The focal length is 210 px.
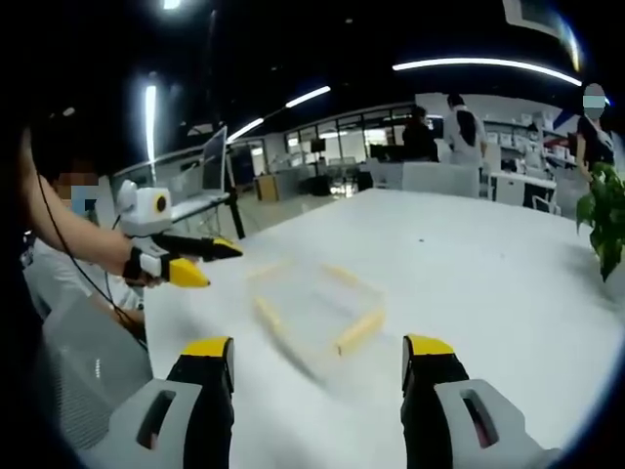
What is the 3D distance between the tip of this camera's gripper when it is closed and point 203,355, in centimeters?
8.2

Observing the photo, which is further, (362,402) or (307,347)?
(307,347)

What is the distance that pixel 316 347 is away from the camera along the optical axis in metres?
0.24

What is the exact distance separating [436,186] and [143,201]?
3.773 feet

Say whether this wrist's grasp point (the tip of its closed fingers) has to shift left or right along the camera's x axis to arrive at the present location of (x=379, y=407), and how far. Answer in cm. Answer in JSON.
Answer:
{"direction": "right", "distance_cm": 5.4}

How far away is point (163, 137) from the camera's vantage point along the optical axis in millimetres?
3510

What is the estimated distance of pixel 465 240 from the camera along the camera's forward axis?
0.43 metres

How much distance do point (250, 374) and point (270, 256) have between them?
13.23 inches

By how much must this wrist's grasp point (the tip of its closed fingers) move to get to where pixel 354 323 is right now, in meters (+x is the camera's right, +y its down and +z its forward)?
(0.045, 0.063, 0.145)

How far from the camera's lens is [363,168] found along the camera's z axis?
388.1cm

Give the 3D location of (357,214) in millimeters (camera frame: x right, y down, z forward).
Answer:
(156, -94, 740)

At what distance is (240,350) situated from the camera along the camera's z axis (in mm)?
246

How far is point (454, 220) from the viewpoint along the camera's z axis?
1.835 feet

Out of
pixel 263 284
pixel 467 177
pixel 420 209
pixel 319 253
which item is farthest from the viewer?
pixel 467 177

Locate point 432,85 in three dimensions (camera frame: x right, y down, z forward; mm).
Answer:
(2777, -3673, 3279)

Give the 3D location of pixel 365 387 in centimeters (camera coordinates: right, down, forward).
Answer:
(5.5, 16.0, 17.9)

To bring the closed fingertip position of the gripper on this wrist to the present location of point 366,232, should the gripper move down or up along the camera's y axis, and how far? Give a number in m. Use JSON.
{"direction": "up", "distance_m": 0.079}

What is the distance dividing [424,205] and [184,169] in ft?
19.09

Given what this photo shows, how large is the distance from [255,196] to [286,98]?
2.76 m

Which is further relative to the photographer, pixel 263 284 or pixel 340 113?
pixel 340 113

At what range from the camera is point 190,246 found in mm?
280

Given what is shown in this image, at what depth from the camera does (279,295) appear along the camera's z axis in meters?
0.36

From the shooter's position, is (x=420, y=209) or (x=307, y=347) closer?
(x=307, y=347)

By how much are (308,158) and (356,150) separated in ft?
4.47

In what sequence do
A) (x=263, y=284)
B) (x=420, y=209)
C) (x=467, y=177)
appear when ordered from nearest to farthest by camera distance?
(x=263, y=284) → (x=420, y=209) → (x=467, y=177)

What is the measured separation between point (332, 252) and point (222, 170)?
1.513ft

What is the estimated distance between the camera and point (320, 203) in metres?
4.09
